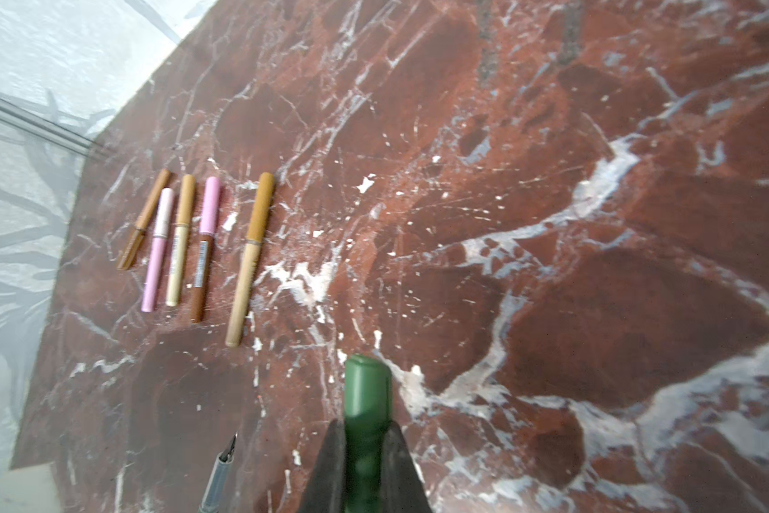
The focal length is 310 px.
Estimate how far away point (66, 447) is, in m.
0.39
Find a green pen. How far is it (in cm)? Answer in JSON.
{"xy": [209, 507], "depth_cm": 18.1}
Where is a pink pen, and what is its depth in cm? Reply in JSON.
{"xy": [167, 197], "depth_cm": 37.2}
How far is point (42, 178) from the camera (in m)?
0.66
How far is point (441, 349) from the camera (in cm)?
16.2
